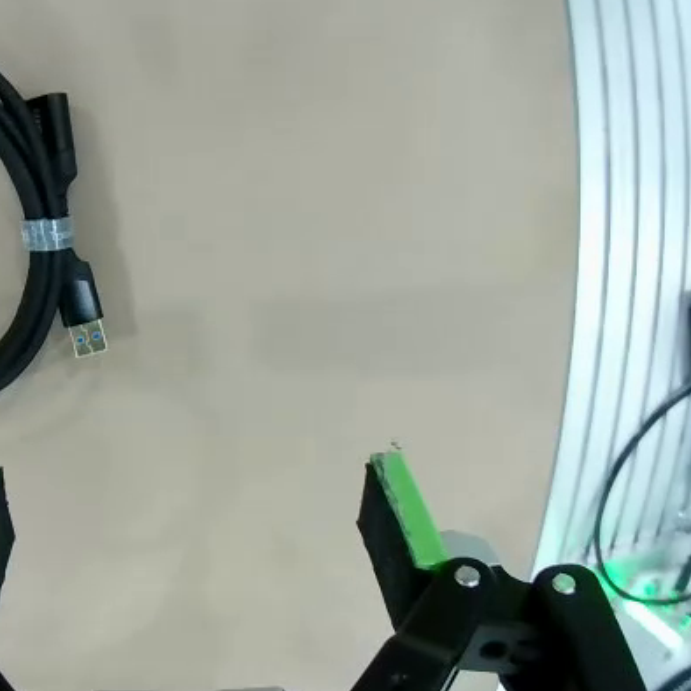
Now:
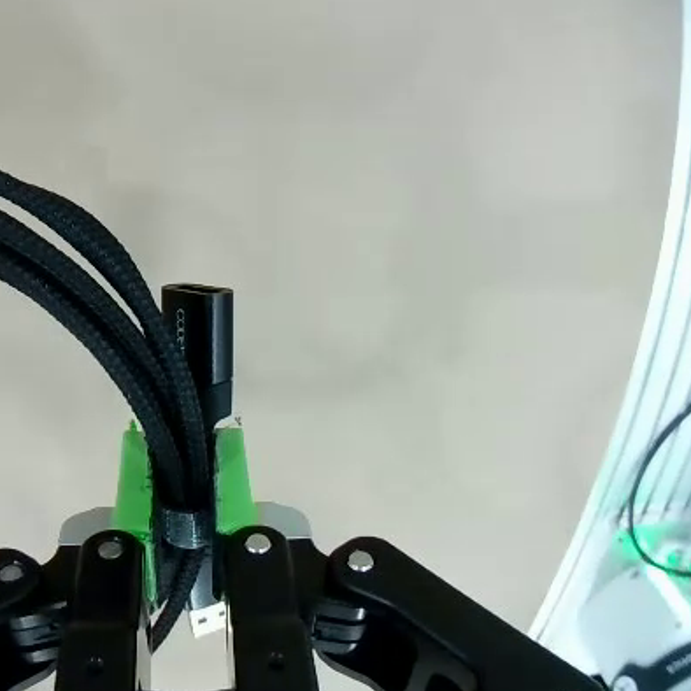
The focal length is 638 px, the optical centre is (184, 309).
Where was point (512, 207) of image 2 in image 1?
[401, 189]
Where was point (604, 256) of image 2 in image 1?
[512, 235]
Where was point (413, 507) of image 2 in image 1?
[339, 543]
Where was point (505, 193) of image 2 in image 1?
[391, 175]
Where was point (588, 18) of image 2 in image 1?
out of view
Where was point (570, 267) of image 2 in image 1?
[476, 250]
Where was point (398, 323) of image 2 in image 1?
[292, 327]
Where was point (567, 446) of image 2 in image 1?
[506, 456]
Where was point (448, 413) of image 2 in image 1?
[362, 427]
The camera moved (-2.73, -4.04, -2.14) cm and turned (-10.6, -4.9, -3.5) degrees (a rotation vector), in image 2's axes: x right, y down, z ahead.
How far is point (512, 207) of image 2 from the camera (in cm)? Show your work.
Same point in image 1: (401, 189)
Lens distortion: too large to triangulate
Estimated depth ~ 23.5 cm
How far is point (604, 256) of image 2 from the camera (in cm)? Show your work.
Same point in image 1: (512, 235)
Lens distortion: too large to triangulate
Estimated depth ~ 23.8 cm
